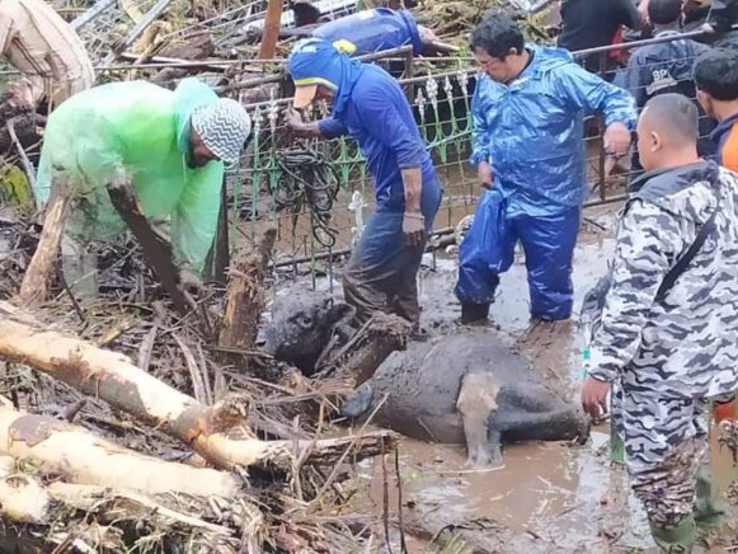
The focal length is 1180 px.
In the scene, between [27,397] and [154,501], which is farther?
[27,397]

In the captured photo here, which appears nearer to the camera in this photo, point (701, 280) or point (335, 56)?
point (701, 280)

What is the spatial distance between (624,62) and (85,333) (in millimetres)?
5734

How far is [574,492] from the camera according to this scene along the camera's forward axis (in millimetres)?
4950

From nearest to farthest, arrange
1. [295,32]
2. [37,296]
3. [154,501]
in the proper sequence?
[154,501], [37,296], [295,32]

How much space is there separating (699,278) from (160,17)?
7.83 metres

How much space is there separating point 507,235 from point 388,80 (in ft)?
3.97

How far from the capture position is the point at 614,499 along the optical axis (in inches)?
190

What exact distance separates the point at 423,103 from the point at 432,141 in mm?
943

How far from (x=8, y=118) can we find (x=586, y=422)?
3.64 metres

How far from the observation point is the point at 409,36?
9578 mm

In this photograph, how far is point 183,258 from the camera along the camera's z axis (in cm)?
561

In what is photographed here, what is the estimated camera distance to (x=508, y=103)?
6331 mm

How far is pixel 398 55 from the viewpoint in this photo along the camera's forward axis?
25.5 feet

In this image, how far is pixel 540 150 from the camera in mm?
6361

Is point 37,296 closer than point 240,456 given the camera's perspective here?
No

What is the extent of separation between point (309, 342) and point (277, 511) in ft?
9.80

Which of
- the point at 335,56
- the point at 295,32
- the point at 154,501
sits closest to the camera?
the point at 154,501

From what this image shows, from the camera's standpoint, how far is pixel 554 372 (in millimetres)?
6198

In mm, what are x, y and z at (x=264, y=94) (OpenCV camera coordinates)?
(-683, -1195, 7747)

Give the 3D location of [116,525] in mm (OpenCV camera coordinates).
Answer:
(-654, 643, 3051)

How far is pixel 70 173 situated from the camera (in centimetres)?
524

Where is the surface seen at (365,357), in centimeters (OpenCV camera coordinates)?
(-2, 36, 534)
